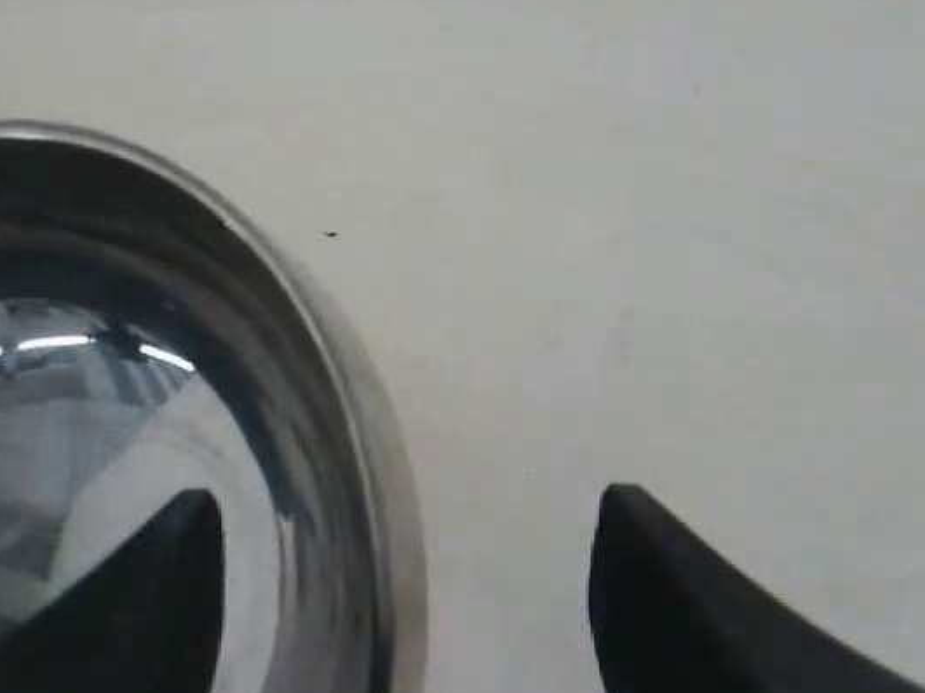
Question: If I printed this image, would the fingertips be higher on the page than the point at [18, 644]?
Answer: yes

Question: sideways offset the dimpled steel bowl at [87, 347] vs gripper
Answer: left 6.8 centimeters

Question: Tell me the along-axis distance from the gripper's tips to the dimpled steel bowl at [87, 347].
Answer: approx. 7.1 centimeters

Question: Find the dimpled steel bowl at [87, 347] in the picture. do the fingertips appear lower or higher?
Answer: lower

